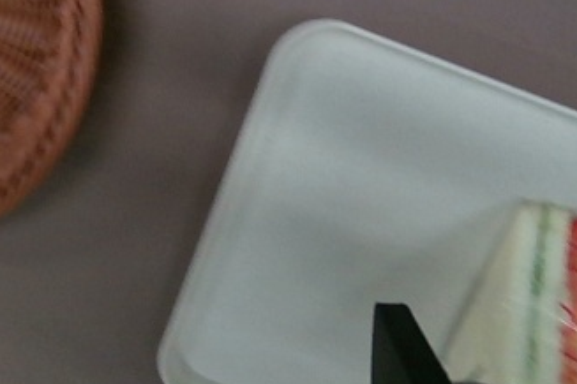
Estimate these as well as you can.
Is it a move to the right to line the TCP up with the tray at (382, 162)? yes
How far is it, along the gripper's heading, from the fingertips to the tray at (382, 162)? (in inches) Approx. 8.8 in.
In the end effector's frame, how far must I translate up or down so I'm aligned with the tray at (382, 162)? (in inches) Down 1.0 in.
